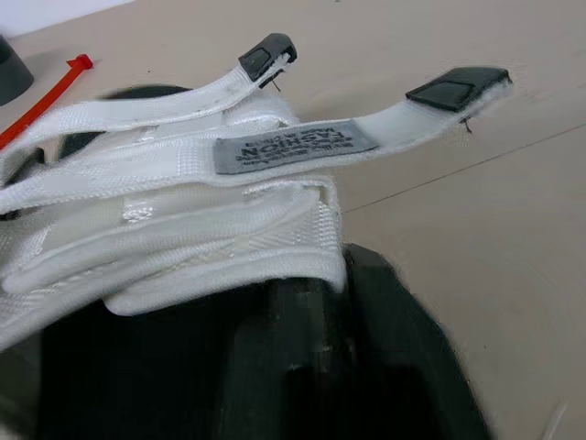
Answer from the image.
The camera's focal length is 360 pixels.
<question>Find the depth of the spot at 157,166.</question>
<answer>8.6 cm</answer>
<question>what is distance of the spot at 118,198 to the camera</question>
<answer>8.3 cm</answer>
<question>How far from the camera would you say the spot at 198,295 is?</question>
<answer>7.4 cm</answer>
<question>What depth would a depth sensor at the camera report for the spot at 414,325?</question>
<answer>6.2 cm</answer>
